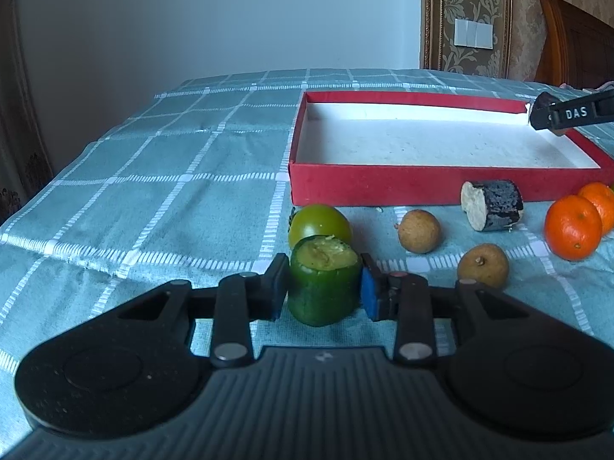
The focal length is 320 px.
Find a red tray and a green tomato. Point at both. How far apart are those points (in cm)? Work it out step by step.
Red tray: pixel (359, 148), depth ≈ 29.9 cm
Green tomato: pixel (310, 220), depth ≈ 16.3 cm
Offset across the image ≈ 6.7 cm
Depth offset = 29.9 − 16.3 = 13.6 cm
Straight-line distance = √(offset across the image² + depth offset²) = √(6.7² + 13.6²) = 15.2 cm
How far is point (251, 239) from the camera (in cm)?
19.7
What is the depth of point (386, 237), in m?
0.196
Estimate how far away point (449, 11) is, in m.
0.810
